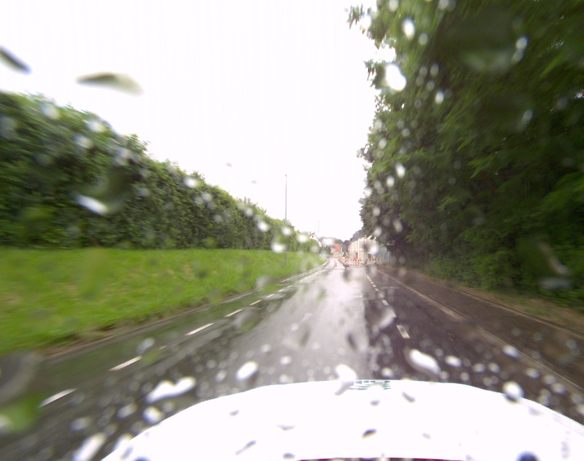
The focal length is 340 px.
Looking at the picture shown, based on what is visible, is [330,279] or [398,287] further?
[330,279]

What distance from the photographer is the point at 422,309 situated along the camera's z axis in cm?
852

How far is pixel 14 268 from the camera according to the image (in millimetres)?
8040

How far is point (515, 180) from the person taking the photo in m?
7.17

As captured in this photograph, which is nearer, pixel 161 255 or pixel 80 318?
pixel 80 318

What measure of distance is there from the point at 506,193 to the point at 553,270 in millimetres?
2783

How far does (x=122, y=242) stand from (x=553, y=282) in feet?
44.9

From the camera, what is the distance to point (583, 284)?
6261 millimetres

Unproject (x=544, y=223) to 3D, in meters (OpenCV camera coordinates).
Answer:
(5.64, -0.18, 6.66)

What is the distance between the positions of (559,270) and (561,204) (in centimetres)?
225

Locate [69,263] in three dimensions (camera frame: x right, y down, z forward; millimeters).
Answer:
(-5187, 841, 9359)

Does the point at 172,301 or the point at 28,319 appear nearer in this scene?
the point at 28,319

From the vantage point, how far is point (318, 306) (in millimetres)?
10109

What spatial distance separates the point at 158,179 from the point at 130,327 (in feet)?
30.6

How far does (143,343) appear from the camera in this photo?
8.27 metres

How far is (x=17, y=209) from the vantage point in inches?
444

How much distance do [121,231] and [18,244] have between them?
140 inches

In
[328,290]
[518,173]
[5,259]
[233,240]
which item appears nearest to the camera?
[518,173]

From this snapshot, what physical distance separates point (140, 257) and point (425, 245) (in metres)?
15.6

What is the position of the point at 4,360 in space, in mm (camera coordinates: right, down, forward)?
(-3774, 1770, 5345)

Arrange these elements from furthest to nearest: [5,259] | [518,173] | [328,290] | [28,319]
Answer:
[328,290]
[5,259]
[518,173]
[28,319]

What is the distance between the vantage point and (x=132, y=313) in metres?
8.21

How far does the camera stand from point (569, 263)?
19.8 feet
